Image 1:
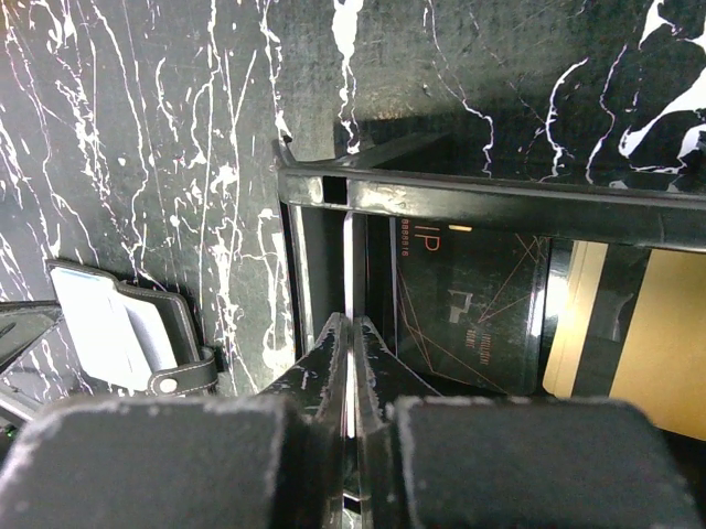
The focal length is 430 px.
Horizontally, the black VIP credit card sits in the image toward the right.
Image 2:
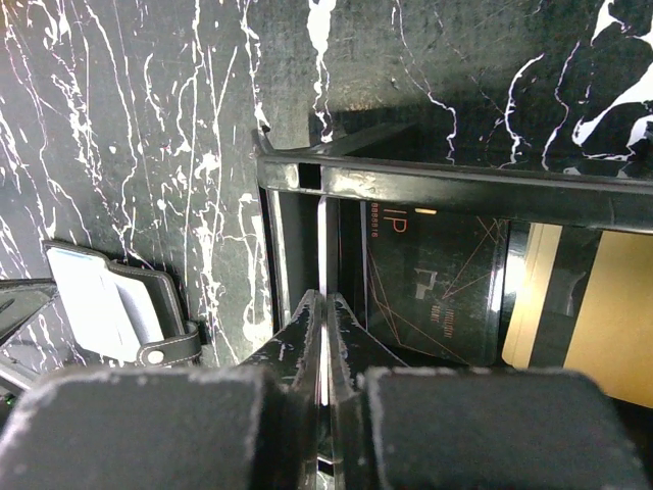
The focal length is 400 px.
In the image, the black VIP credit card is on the right.
